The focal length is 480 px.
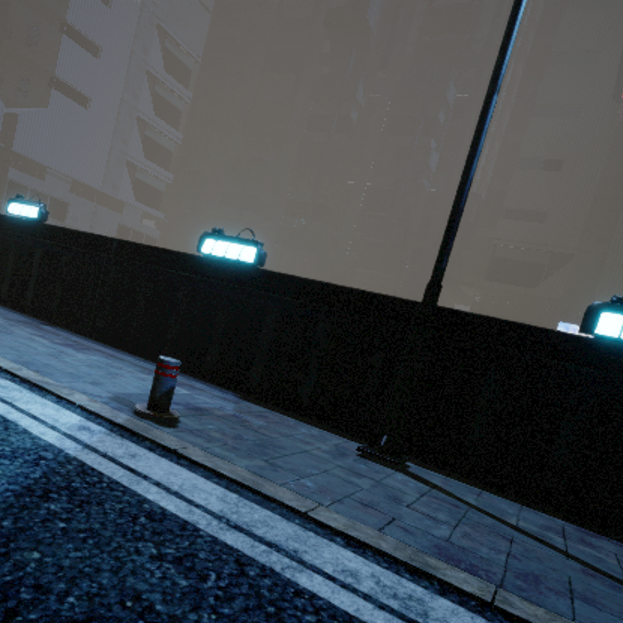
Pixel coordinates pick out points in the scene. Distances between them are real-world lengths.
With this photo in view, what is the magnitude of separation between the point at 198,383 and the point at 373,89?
72713 mm

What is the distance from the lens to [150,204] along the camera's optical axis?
241ft

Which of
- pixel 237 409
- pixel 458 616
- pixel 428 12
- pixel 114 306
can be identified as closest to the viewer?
pixel 458 616

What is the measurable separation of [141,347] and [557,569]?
706 cm

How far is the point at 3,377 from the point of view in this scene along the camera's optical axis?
4.67 m

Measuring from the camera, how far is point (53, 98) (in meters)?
57.3

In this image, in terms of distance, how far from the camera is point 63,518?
7.32 feet

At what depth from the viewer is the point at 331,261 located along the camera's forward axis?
70.5 m

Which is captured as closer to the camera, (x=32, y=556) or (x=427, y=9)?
(x=32, y=556)

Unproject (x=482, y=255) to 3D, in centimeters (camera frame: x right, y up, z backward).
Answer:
(2162, 657, -6507)

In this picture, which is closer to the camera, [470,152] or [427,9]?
[470,152]

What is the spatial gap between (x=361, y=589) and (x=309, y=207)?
68.6 metres

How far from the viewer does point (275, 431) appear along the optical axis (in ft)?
18.1

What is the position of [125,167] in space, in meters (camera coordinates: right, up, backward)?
(-25.82, 19.27, -67.56)

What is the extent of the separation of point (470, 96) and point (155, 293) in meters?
67.1

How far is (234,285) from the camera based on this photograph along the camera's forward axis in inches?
305

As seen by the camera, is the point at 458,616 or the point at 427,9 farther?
the point at 427,9

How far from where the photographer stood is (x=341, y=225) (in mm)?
71129

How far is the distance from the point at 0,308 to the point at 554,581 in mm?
10865

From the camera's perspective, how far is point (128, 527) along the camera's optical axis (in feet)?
7.63

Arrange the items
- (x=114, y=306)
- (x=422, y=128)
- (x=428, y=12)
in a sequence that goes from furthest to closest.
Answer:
(x=428, y=12) > (x=422, y=128) > (x=114, y=306)

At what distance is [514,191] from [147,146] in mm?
49327

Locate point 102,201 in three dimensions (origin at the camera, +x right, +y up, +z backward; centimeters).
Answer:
(-2980, 1508, -6880)
